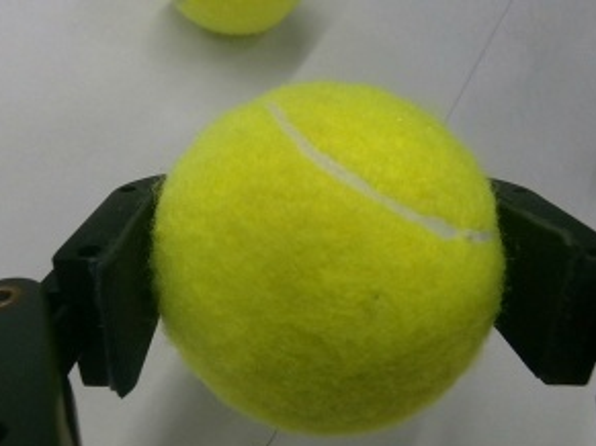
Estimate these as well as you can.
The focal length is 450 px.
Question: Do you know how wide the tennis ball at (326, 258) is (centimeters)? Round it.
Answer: 7

